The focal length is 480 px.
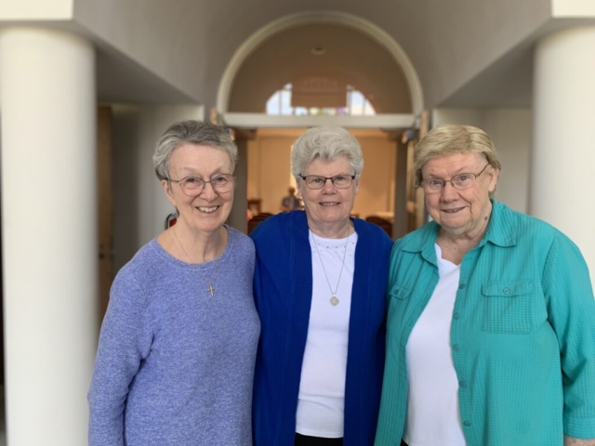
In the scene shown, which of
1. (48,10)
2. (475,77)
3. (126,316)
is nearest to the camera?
(126,316)

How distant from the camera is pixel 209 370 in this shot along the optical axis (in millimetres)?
1420

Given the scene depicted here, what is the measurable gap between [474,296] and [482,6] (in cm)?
247

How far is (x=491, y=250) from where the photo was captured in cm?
150

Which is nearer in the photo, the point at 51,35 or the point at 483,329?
the point at 483,329

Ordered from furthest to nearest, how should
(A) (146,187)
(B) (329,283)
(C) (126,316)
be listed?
(A) (146,187), (B) (329,283), (C) (126,316)

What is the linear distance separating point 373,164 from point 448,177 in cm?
1182

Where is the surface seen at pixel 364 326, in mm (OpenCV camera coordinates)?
(233, 359, 1674)

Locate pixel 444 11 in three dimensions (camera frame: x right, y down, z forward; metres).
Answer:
(1.18, -1.69, 3.86)

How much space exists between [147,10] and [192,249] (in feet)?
7.22

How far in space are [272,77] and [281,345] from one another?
4.86 m

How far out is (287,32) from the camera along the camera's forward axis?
5.79 metres

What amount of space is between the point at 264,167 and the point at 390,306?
1233 cm

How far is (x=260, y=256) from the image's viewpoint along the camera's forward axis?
1.75 m

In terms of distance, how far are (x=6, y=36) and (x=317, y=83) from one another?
4.29 m

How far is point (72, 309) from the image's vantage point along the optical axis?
8.31 feet

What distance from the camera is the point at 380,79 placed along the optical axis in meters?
5.99

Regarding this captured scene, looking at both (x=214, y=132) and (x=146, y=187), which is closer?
(x=214, y=132)

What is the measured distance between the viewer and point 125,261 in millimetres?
4887

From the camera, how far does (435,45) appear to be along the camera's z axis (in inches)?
172

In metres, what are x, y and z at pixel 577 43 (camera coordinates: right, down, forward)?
(1.42, -0.91, 2.45)

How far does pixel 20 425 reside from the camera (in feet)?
8.18

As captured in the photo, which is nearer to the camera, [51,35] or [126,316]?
[126,316]
